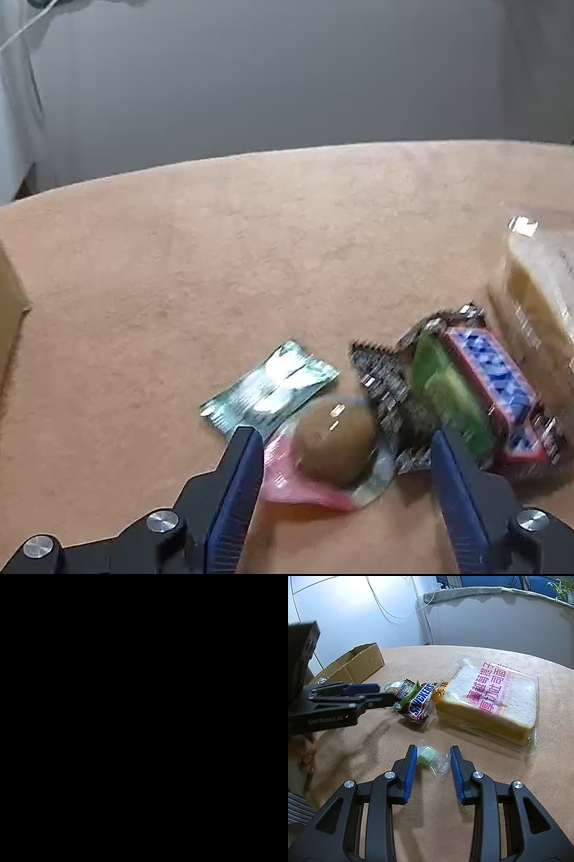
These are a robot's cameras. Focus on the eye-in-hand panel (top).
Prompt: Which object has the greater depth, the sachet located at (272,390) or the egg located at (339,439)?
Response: the sachet

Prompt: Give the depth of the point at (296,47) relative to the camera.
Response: roughly 601 millimetres

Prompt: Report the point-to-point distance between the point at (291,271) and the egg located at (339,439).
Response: roughly 92 millimetres

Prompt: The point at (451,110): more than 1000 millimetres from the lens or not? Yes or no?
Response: no

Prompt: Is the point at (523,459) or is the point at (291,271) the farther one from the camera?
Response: the point at (291,271)

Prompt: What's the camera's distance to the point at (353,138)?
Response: roughly 722 millimetres

